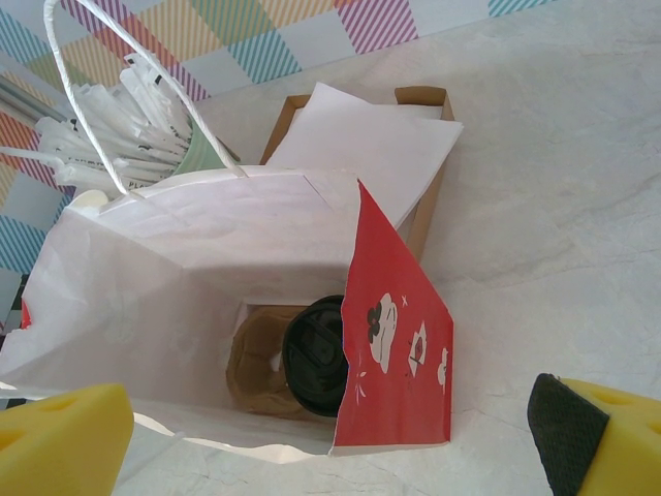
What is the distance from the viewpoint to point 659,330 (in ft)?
1.046

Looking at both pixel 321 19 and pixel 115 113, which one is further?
pixel 321 19

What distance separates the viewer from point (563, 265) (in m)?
0.364

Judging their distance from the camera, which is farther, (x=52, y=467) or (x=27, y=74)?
(x=27, y=74)

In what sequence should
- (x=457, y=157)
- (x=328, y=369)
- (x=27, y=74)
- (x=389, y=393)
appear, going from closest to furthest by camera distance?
(x=389, y=393), (x=328, y=369), (x=457, y=157), (x=27, y=74)

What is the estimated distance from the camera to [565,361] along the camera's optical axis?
0.337 meters

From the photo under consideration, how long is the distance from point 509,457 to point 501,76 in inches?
15.52

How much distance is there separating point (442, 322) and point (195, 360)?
0.727 feet

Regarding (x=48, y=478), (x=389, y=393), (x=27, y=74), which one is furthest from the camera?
(x=27, y=74)

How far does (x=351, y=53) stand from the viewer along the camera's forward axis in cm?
56.9

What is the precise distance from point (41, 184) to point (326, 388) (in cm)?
75.8

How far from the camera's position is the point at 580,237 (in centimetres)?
36.7

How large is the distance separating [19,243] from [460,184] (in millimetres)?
754

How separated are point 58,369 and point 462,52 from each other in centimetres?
52.4

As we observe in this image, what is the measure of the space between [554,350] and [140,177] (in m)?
0.406

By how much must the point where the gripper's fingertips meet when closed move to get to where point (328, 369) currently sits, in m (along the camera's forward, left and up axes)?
(0.196, -0.001, -0.050)

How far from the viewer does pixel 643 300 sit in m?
0.330

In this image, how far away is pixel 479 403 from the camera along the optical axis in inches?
13.90

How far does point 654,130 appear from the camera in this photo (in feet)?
1.225

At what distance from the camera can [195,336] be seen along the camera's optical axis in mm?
372

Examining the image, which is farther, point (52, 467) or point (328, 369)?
point (328, 369)

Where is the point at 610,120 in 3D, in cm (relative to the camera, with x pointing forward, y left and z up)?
(39.3, -27.9, 12.6)

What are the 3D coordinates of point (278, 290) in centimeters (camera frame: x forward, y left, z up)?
(39.2, 4.6, -4.0)

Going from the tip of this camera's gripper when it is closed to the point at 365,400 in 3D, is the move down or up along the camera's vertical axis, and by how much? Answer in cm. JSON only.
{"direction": "down", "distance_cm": 2.6}

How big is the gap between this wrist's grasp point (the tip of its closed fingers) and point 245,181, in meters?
0.152

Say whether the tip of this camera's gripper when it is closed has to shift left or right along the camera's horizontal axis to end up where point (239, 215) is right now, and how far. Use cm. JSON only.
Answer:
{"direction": "left", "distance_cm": 5.7}

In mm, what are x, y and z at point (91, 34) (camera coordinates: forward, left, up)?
(587, 342, 314)
